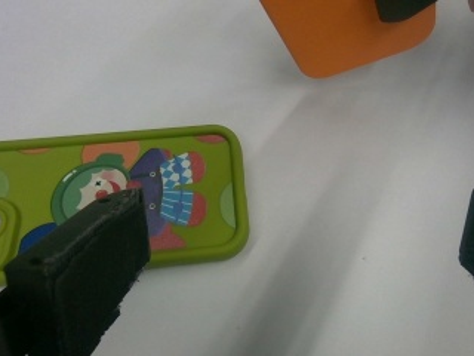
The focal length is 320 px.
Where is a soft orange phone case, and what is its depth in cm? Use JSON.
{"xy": [336, 37], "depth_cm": 16.9}
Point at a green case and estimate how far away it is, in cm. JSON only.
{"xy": [31, 180], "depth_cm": 16.4}
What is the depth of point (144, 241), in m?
0.081
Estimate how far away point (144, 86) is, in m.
0.207
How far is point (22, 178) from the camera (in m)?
0.164
